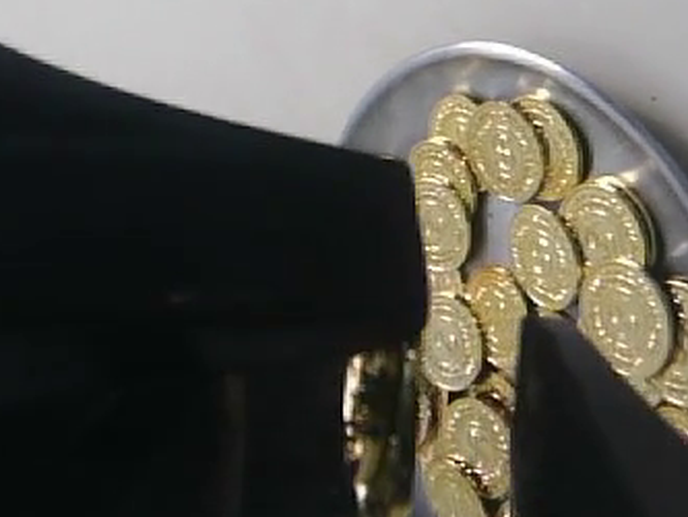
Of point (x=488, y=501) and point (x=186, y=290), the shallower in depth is point (x=186, y=290).
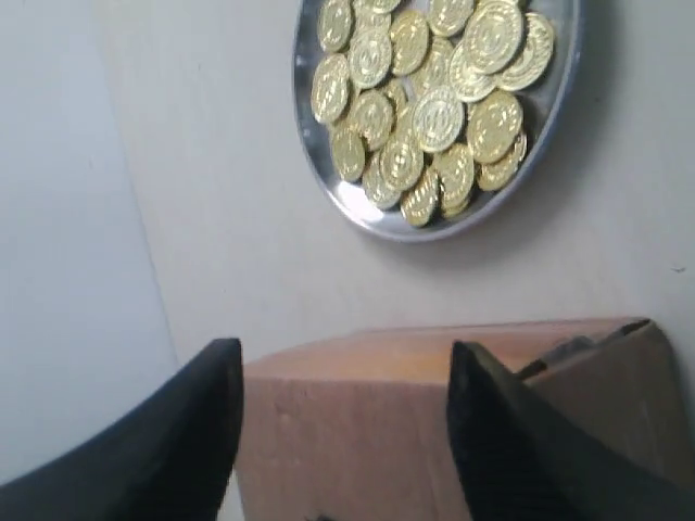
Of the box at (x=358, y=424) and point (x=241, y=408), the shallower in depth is point (x=241, y=408).
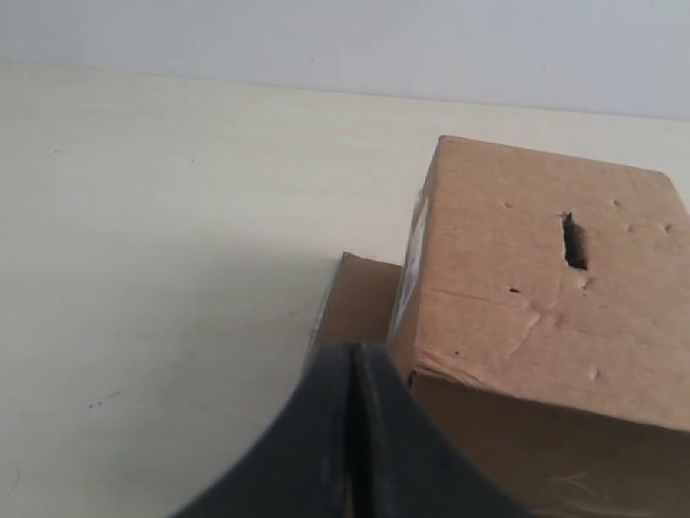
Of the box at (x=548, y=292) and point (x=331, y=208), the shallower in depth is the box at (x=548, y=292).
